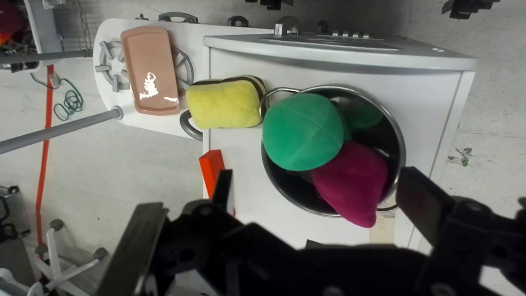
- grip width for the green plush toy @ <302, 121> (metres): 0.060
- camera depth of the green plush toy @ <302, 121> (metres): 0.215
